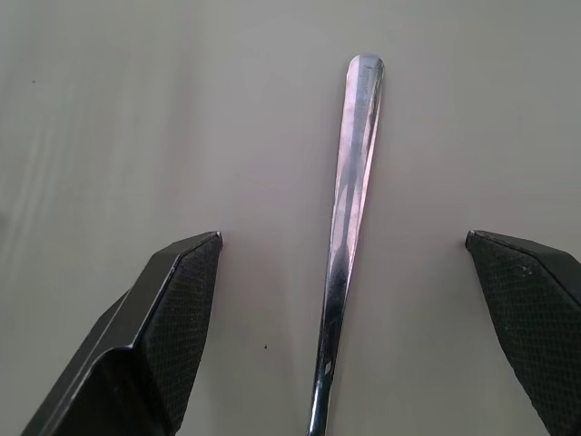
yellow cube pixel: no yellow cube in view
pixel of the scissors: not in frame
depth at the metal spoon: 100 mm
